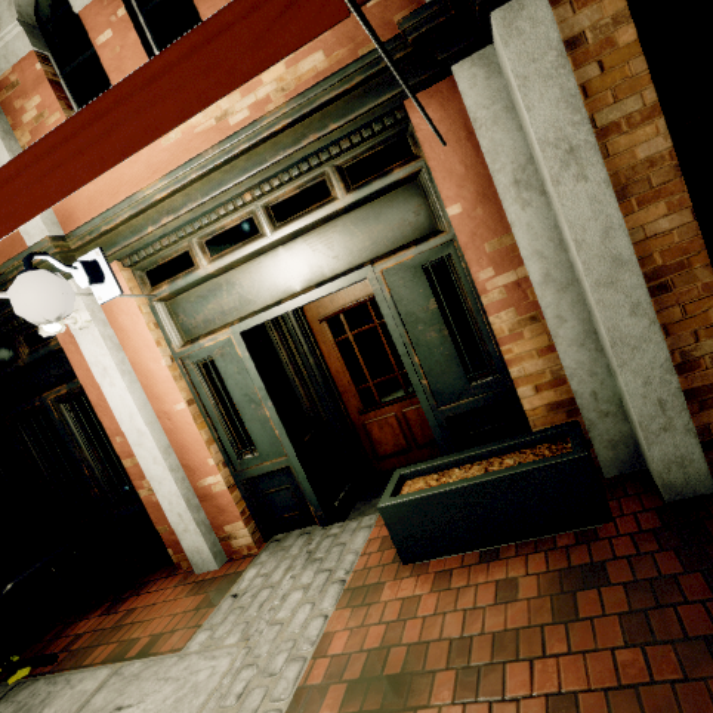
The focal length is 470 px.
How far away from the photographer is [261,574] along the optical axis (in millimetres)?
4311

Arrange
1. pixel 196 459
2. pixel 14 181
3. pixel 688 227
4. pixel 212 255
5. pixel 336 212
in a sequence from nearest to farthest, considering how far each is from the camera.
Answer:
pixel 14 181
pixel 688 227
pixel 336 212
pixel 212 255
pixel 196 459

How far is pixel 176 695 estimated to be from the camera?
325cm

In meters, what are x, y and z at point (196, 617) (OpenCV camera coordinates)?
(-1.32, 2.18, 4.16)

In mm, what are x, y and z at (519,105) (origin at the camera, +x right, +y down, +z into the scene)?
(1005, -1536, 2777)

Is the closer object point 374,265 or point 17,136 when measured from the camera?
point 374,265

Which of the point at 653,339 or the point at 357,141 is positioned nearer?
the point at 653,339

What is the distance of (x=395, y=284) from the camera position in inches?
152

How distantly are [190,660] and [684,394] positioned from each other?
3.84 meters

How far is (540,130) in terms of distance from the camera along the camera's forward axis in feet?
8.43

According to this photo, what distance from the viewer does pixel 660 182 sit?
8.44 ft

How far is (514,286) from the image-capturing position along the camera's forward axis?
3410 mm

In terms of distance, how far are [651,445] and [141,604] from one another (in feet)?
15.8

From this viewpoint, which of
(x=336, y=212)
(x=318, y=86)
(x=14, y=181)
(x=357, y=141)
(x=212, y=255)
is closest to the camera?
(x=14, y=181)

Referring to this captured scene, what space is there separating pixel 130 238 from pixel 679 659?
15.5ft

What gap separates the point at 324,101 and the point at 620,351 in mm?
2617

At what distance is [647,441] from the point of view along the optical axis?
282 cm

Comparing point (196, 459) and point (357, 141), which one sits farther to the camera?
point (196, 459)

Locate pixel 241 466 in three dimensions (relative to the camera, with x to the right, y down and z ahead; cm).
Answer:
(-112, 109, 487)

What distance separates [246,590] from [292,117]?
3.81 metres

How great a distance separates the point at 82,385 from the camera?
5.25m

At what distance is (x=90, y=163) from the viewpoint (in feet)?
6.44

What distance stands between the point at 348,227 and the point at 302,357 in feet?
6.18
